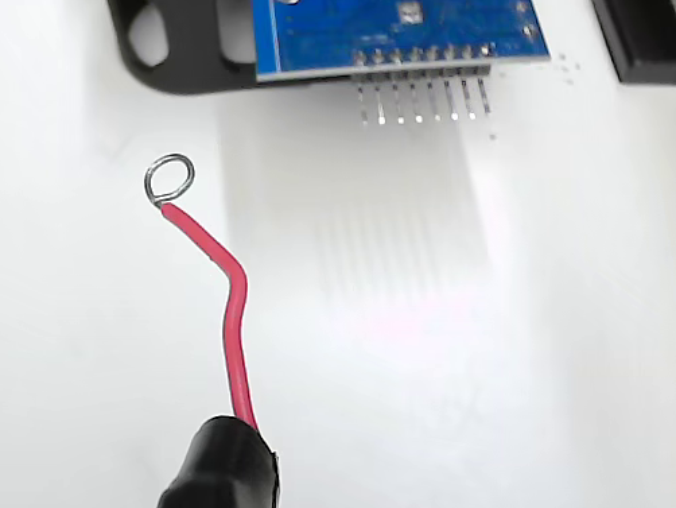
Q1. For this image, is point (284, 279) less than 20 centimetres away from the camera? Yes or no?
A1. no

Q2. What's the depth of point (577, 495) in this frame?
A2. Approximately 28.6 centimetres.

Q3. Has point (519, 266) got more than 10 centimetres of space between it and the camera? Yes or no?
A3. yes

